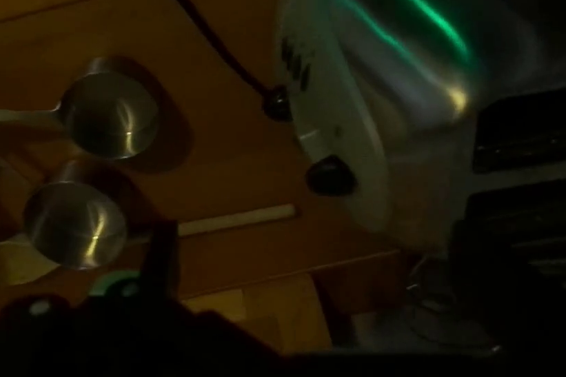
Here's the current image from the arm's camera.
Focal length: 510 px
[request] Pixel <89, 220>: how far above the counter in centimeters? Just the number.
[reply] 2.9
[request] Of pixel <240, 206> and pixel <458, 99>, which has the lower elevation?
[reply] pixel <240, 206>
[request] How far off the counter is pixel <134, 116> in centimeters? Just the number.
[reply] 2.1
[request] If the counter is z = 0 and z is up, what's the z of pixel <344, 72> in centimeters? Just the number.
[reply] 12.8
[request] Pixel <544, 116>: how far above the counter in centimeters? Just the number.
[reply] 15.5
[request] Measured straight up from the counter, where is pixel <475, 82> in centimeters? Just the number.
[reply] 16.4
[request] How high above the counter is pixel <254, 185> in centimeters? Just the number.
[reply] 0.0
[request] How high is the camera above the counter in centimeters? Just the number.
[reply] 35.8
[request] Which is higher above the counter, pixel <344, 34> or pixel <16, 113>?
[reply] pixel <344, 34>
